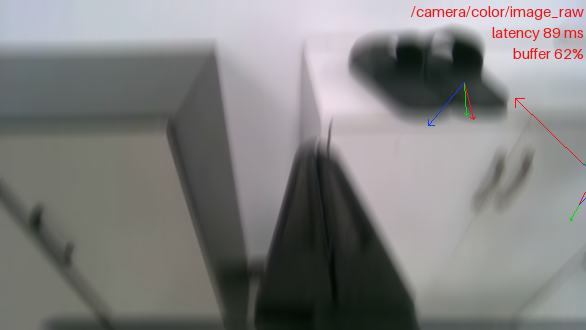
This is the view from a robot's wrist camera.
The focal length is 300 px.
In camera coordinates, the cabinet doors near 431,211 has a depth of 50 cm.
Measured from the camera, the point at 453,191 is 47 cm away.
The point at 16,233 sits 48 cm from the camera.
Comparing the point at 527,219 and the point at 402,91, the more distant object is the point at 527,219.
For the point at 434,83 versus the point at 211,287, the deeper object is the point at 211,287.
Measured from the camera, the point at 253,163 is 81 cm away.
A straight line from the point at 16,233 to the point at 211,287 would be 35 cm long.
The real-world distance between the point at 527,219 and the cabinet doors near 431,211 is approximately 20 cm.
